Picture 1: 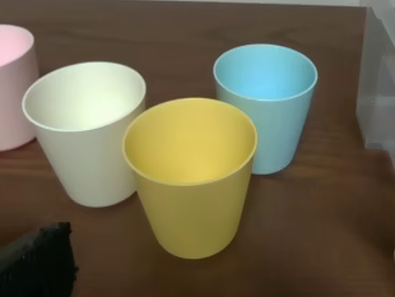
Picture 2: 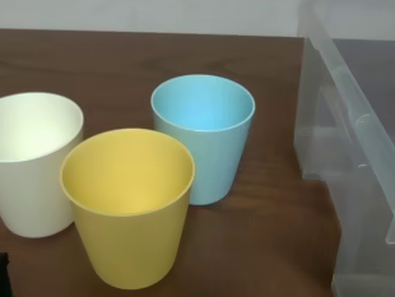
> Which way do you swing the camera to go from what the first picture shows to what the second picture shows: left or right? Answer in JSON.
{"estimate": "right"}
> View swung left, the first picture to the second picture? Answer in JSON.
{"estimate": "no"}
